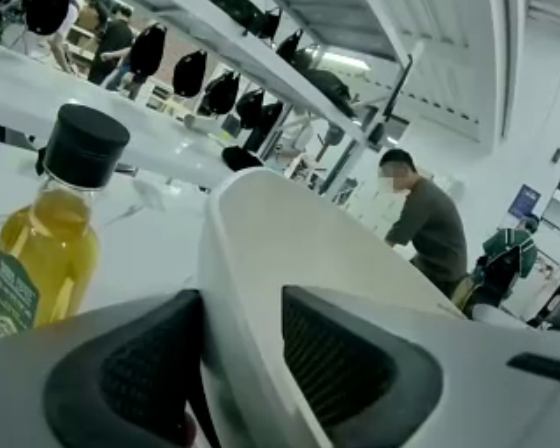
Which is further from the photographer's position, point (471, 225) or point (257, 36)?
point (471, 225)

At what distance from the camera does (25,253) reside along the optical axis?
98 millimetres

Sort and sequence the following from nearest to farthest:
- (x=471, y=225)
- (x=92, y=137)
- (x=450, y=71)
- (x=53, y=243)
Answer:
1. (x=92, y=137)
2. (x=53, y=243)
3. (x=450, y=71)
4. (x=471, y=225)

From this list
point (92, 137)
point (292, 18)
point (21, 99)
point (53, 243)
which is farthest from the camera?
point (292, 18)

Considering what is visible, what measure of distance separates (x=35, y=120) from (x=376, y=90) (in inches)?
196.84

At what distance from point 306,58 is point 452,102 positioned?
311.1 cm

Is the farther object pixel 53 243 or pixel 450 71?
pixel 450 71

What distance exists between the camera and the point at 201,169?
2.798 feet

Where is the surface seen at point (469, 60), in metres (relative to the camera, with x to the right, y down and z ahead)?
(1.892, -1.434, 2.018)

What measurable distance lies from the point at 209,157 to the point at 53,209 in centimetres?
97.8

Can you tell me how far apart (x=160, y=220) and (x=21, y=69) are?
2.695 ft

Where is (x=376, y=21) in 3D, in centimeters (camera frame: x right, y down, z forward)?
(41.3, -76.4, 84.2)

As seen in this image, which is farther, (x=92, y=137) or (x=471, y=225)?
(x=471, y=225)

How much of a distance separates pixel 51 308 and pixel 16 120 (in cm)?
60.1

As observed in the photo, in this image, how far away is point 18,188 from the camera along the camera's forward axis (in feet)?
0.85

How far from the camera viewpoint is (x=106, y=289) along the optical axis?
27.0cm

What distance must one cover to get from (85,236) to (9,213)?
0.809 feet

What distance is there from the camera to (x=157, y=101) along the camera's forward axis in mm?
4284

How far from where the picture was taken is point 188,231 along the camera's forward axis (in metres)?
0.48

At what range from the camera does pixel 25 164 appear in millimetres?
813

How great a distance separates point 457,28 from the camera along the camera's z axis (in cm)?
181.3

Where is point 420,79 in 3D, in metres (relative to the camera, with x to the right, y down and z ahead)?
(2.058, -1.914, 3.247)

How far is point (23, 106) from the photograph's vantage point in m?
0.41
